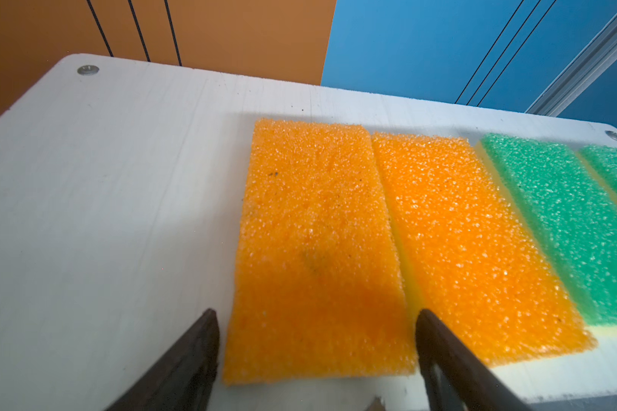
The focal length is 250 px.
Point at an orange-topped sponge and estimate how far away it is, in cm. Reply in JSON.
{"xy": [321, 320], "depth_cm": 8.9}
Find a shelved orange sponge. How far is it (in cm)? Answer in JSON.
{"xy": [479, 274], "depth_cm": 11.1}
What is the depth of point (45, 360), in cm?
8.5
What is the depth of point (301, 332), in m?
0.086
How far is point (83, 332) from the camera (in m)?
0.091
